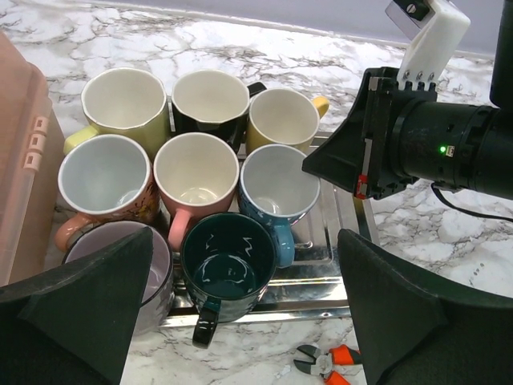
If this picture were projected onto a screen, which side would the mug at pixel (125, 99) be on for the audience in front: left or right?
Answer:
left
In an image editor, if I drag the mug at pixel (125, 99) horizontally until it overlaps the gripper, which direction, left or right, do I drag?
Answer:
right
